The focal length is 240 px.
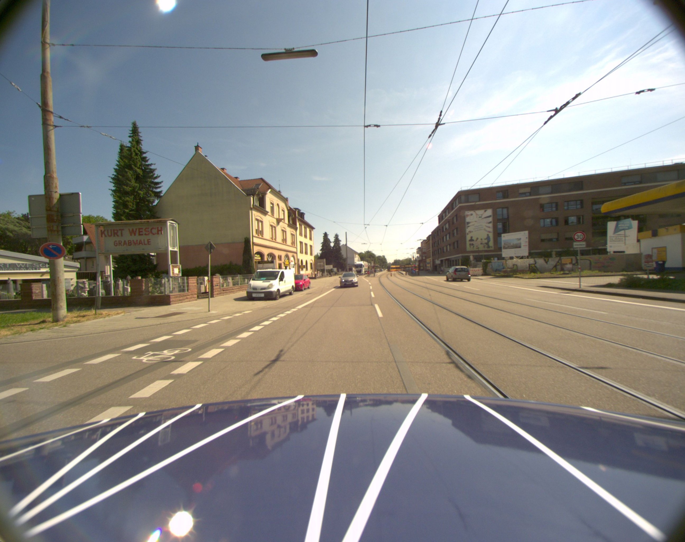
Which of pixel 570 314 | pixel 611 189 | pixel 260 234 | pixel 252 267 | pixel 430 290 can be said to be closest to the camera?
pixel 570 314

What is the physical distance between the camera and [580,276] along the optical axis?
21.1 meters

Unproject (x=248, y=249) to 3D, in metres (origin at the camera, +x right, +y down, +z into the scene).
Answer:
(-10.29, -2.61, 25.89)

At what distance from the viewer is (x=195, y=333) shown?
7032 millimetres

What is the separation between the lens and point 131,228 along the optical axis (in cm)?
1235

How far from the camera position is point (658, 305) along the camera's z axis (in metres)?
8.98

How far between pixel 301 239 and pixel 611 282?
4004 cm

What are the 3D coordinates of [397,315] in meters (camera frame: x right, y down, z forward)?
(1.87, 1.47, 8.47)

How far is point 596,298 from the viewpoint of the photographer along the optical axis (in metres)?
11.0

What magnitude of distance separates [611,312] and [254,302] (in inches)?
638

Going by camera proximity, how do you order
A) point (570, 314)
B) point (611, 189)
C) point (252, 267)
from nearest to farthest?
point (570, 314) < point (252, 267) < point (611, 189)

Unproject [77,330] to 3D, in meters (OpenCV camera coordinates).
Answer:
(-8.58, 1.82, 7.75)

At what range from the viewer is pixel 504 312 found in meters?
8.23

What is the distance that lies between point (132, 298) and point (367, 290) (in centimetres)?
1386

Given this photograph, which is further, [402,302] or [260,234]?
[260,234]

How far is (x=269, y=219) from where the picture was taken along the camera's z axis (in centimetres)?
3198

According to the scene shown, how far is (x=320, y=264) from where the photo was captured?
5470 cm

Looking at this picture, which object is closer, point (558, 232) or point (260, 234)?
point (260, 234)

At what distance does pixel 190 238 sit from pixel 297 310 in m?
23.6

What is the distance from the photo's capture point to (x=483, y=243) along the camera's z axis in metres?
49.7

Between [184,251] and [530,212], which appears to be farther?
[530,212]

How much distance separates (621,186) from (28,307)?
74.4 meters

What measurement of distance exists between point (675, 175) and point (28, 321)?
77.7m
